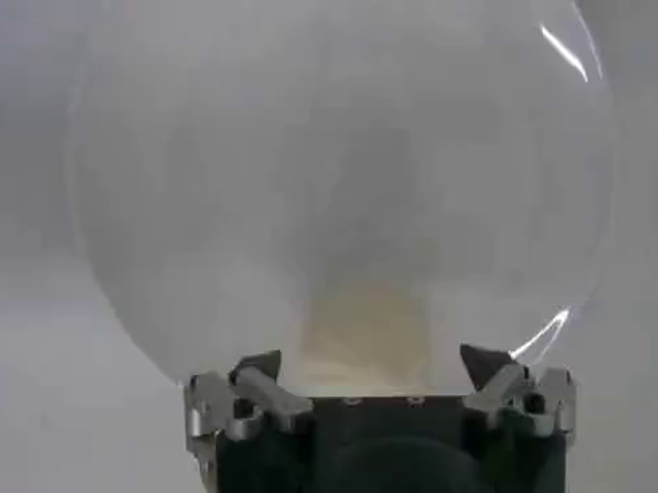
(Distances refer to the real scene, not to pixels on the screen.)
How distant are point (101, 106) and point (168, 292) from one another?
101mm

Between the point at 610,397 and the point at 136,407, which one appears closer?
the point at 136,407

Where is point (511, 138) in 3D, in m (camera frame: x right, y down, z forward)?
(0.113, -0.066, 0.264)

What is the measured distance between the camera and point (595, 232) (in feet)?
0.889

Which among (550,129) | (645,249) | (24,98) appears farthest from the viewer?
(645,249)

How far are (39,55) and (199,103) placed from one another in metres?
0.083

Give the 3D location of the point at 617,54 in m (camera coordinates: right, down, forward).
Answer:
(0.189, -0.126, 0.275)

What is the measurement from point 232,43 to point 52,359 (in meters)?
0.200

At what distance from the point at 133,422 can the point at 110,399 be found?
0.019 m

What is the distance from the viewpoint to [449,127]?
0.856 feet

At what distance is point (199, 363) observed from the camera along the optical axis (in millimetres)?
247

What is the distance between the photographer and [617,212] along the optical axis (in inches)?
11.33

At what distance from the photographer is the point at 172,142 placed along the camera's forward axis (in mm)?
238

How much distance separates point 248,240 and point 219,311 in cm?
4.4

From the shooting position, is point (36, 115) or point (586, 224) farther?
point (586, 224)

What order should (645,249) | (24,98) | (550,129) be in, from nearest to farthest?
(24,98) → (550,129) → (645,249)

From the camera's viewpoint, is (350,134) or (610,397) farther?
(610,397)

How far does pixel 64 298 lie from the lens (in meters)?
0.247

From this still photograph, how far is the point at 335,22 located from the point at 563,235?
0.190 metres

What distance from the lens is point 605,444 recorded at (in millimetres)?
309

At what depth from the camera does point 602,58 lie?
0.274 metres

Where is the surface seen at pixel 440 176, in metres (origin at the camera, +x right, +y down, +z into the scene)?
(0.068, -0.043, 0.264)

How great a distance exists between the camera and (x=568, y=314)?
28.7 centimetres
